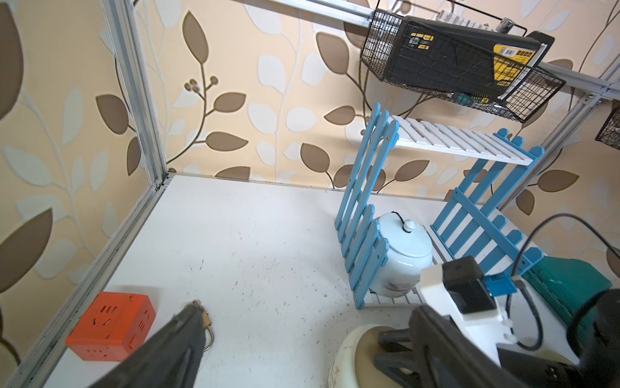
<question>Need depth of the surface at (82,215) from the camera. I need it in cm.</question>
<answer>37.5 centimetres</answer>
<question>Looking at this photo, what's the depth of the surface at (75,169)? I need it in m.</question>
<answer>0.354 metres</answer>
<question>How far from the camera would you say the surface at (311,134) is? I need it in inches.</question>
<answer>23.7 inches</answer>
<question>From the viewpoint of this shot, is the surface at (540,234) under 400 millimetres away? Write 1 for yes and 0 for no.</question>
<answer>0</answer>
